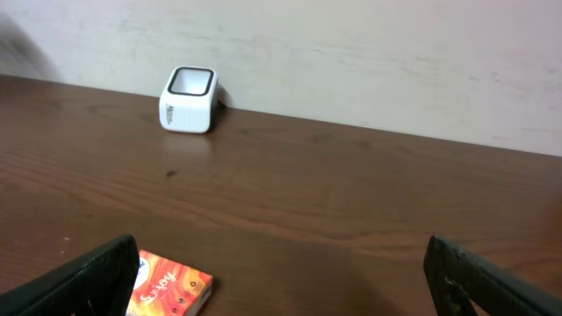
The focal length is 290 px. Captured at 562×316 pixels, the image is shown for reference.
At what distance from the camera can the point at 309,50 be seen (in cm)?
54.3

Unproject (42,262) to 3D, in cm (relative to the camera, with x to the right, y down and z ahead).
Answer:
(-21.9, 9.9, 26.2)

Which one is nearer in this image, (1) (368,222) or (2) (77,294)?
(2) (77,294)

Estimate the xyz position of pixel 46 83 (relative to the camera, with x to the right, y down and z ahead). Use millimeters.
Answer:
(-528, -166, 643)

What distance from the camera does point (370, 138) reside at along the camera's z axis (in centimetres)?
56.4

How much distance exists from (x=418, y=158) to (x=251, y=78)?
1.171 feet

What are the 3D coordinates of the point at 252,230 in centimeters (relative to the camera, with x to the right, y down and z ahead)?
(-2.9, 8.4, 32.4)

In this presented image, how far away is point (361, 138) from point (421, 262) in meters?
0.294

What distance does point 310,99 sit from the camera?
58.9 cm

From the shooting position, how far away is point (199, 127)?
1.635 ft

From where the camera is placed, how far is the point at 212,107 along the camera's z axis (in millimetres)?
515

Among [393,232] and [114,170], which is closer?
[393,232]

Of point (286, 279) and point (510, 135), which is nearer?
point (286, 279)

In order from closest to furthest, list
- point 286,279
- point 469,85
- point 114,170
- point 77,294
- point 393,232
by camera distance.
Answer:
point 77,294 < point 286,279 < point 393,232 < point 114,170 < point 469,85

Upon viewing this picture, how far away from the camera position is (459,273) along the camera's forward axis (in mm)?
76

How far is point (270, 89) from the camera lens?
593 millimetres

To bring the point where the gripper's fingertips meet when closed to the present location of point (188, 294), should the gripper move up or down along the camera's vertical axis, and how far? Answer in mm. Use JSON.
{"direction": "down", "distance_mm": 71}

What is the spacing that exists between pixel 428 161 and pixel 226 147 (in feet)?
1.168

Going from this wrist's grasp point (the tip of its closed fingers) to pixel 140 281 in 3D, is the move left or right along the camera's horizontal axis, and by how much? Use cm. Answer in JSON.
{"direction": "left", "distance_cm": 10.9}

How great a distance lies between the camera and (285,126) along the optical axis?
569 mm

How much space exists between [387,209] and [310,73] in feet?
1.017

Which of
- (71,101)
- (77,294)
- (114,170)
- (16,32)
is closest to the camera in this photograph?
(77,294)

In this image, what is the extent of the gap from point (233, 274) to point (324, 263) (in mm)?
93

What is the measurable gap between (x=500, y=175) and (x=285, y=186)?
38.6cm

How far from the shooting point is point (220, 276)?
270 mm

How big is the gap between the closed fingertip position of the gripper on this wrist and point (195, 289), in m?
0.159

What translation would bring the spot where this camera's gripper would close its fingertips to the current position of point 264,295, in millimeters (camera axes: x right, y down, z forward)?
(-12, 91, 163)
